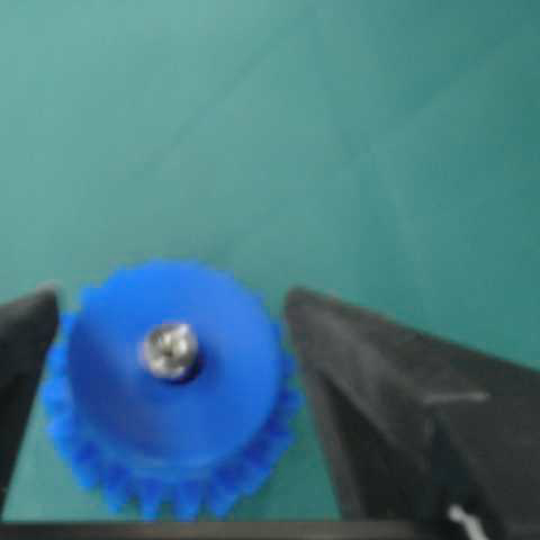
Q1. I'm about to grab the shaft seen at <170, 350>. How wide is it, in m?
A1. approximately 0.013 meters

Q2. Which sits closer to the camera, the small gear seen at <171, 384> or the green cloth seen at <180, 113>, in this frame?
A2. the small gear

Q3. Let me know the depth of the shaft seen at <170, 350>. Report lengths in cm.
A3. approximately 16.1 centimeters

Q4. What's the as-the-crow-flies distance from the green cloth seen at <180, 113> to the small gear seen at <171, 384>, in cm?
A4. approximately 11.7 centimeters

